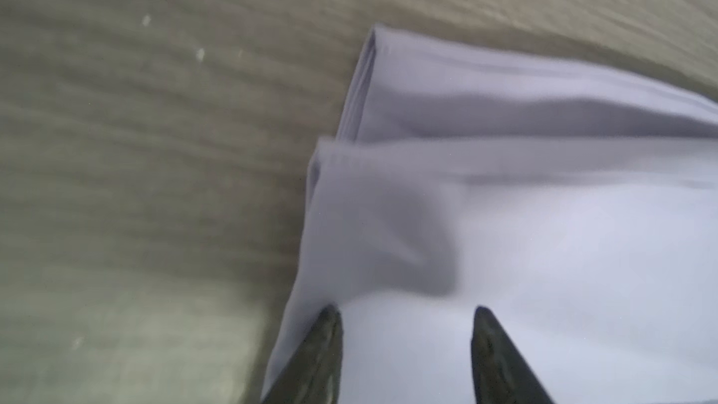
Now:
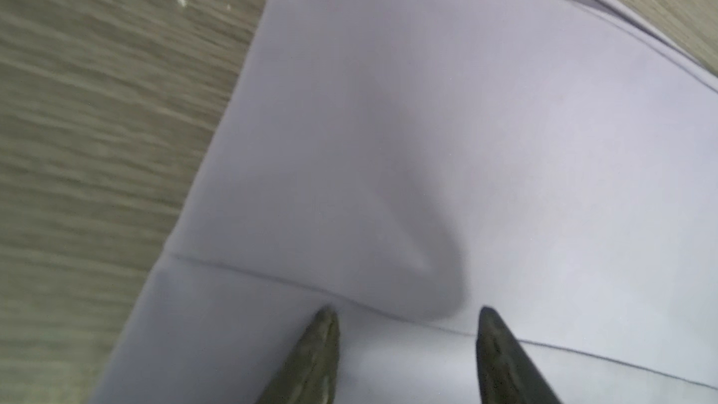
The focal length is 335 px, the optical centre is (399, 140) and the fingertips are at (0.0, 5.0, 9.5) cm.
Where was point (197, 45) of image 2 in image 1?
[217, 90]
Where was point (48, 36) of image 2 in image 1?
[100, 97]
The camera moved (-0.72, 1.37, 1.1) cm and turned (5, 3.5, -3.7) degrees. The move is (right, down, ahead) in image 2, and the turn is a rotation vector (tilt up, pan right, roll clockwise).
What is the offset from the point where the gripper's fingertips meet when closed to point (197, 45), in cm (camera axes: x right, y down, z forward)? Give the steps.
Same point in image 1: (217, 90)
Lens distortion: small
With the camera's turn undone = (217, 90) rotated by (-5, -3.5, 3.7) degrees = (195, 106)
Shift in y = 106 - 45 = 61 px
Pixels from centre = 106 - 140 = -34 px
Depth = (focal length * move down - pixels from centre * move ahead) / shift = (335 * 1.37 - (-34) * 1.1) / 61 = (458.95 - (-37.4)) / 61 = 496.35 / 61 = 8.1 cm
Right of the camera = (x - centre x) * depth / focal length = (197 - 399) * 8.1 / 335 = -4.9 cm
Down from the camera = (y - centre y) * depth / focal length = (45 - 140) * 8.1 / 335 = -2.3 cm
From the fingertips = (right, down, depth) - fingertips = (-4.9, -2.3, 8.1) - (0.0, 5.0, 9.5) = (-4.9, -7.3, -1.4) cm
Between the fingers? no
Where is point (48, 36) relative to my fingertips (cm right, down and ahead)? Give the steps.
Same point in image 1: (100, 97)
Lens distortion: small
With the camera's turn undone = (100, 97) rotated by (-5, -3.5, 3.7) degrees = (67, 104)
Shift in y = 104 - 36 = 68 px
Pixels from centre = 104 - 140 = -36 px
Depth = (focal length * move down - pixels from centre * move ahead) / shift = (335 * 1.37 - (-36) * 1.1) / 68 = (458.95 - (-39.6)) / 68 = 498.55 / 68 = 7.3 cm
Right of the camera ~ -7.7 cm
Down from the camera ~ -2.1 cm
From the fingertips = (right, down, depth) - fingertips = (-7.7, -2.1, 7.3) - (0.0, 5.0, 9.5) = (-7.7, -7.1, -2.2) cm
Between the fingers? no
